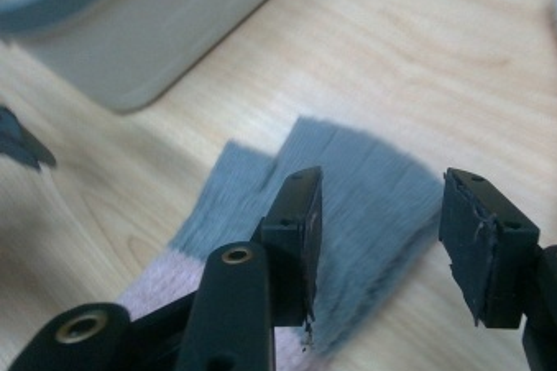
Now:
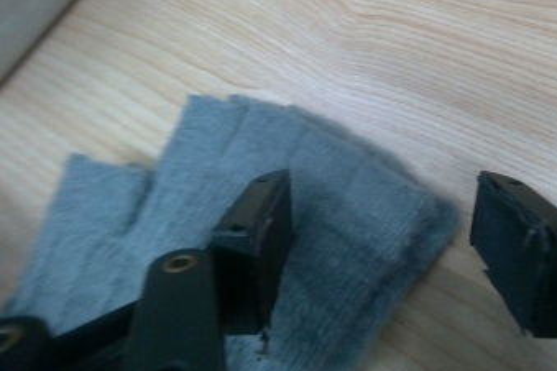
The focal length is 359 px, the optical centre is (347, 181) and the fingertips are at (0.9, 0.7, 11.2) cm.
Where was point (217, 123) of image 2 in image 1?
[318, 134]
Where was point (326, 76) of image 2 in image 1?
[383, 115]
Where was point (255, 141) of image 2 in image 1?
[342, 148]
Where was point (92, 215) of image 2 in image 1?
[240, 179]
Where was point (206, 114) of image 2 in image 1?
[310, 127]
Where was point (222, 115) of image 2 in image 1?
[322, 129]
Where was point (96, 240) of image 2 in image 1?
[242, 194]
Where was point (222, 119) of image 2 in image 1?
[321, 131]
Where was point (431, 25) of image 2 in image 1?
[452, 91]
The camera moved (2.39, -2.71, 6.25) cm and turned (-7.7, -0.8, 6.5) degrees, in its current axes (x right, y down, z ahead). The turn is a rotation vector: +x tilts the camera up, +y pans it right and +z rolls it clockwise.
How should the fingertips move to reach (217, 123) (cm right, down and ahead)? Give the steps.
In image 1: (318, 134)
Lens distortion: small
With the camera's turn undone = (318, 134) rotated by (7.7, 0.8, -6.5) degrees = (314, 87)
Shift in x = 314 − 217 = 97 px
Pixels from centre = 314 − 347 = -33 px
Depth = (focal length × move right − pixels from centre × move ahead) ÷ shift = (359 × 2.39 − (-33) × 6.25) ÷ 97 = (858.01 − (-206.25)) ÷ 97 = 1064.26 ÷ 97 = 11.0 cm
Right of the camera = (x − centre x) × depth ÷ focal length = (217 − 347) × 11.0 ÷ 359 = -4.0 cm
Down from the camera = (y − centre y) × depth ÷ focal length = (123 − 181) × 11.0 ÷ 359 = -1.8 cm
From the fingertips = (right, down, depth) − fingertips = (-4.0, -1.8, 11.0) − (0.9, 0.7, 11.2) = (-4.9, -2.5, -0.2) cm
Is that point where the fingertips would close? no
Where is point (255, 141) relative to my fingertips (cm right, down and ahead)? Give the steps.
In image 1: (342, 148)
Lens distortion: small
With the camera's turn undone = (342, 148) rotated by (7.7, 0.8, -6.5) degrees = (340, 99)
Shift in x = 340 − 255 = 85 px
Pixels from centre = 340 − 347 = -7 px
Depth = (focal length × move right − pixels from centre × move ahead) ÷ shift = (359 × 2.39 − (-7) × 6.25) ÷ 85 = (858.01 − (-43.75)) ÷ 85 = 901.76 ÷ 85 = 10.6 cm
Right of the camera = (x − centre x) × depth ÷ focal length = (255 − 347) × 10.6 ÷ 359 = -2.7 cm
Down from the camera = (y − centre y) × depth ÷ focal length = (141 − 181) × 10.6 ÷ 359 = -1.2 cm
From the fingertips = (right, down, depth) − fingertips = (-2.7, -1.2, 10.6) − (0.9, 0.7, 11.2) = (-3.6, -1.9, -0.6) cm
Is that point where the fingertips would close? no
